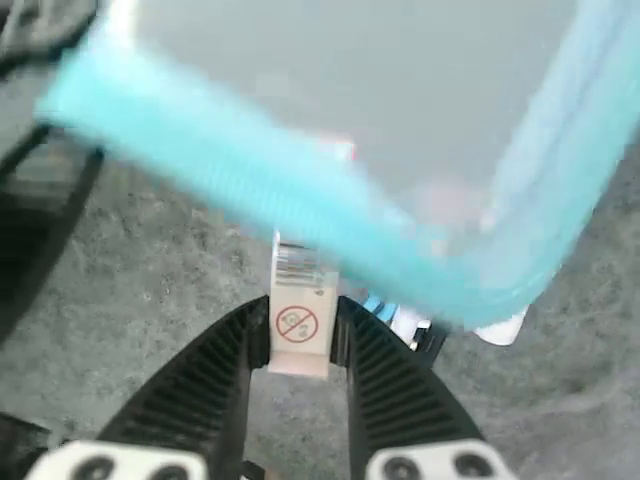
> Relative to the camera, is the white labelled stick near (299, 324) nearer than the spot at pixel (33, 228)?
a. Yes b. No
b. No
